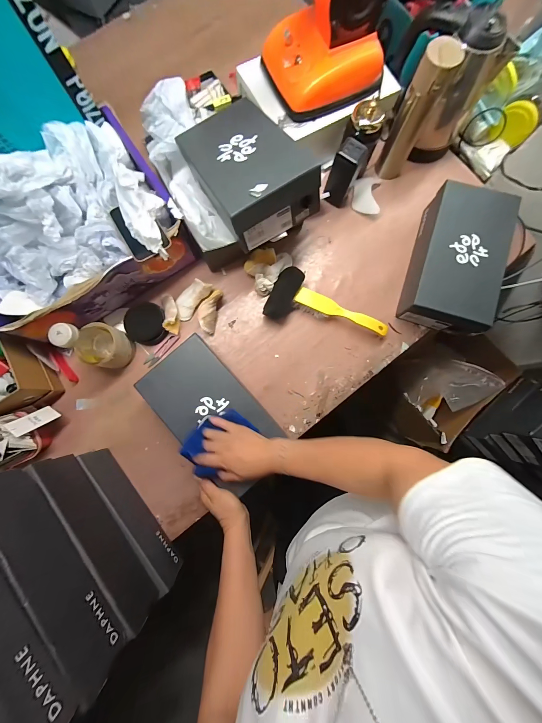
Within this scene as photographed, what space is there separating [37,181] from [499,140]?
1.022 m

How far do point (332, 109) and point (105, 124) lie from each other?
47.2 centimetres

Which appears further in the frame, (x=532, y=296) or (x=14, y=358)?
(x=532, y=296)

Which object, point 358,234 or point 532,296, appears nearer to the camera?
point 358,234

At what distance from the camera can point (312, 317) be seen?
64.1 centimetres

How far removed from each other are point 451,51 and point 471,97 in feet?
0.528

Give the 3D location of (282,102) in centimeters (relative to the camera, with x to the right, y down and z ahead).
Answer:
(2.4, -55.6, 57.7)

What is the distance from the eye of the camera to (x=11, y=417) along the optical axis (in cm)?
54.6

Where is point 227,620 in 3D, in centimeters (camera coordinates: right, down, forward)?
(-6.0, 35.5, 37.0)

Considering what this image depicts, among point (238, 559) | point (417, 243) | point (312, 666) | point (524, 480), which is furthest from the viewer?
point (524, 480)

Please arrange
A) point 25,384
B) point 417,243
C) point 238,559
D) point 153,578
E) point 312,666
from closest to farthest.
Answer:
point 312,666
point 238,559
point 153,578
point 25,384
point 417,243

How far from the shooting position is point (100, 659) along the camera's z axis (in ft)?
1.091

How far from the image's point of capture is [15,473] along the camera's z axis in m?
0.395

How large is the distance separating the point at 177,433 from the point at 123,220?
41.3 cm

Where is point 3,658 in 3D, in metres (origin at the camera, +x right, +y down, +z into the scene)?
(-0.260, 0.288, 0.261)

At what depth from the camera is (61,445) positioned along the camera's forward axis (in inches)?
23.41

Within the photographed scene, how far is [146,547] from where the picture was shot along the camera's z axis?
1.673 feet

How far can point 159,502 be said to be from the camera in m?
0.590

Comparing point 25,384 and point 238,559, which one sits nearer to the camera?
point 238,559

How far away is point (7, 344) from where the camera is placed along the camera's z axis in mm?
539

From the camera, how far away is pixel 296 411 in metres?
0.611

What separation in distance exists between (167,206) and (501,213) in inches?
26.68

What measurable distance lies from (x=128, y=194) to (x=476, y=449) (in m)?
1.204
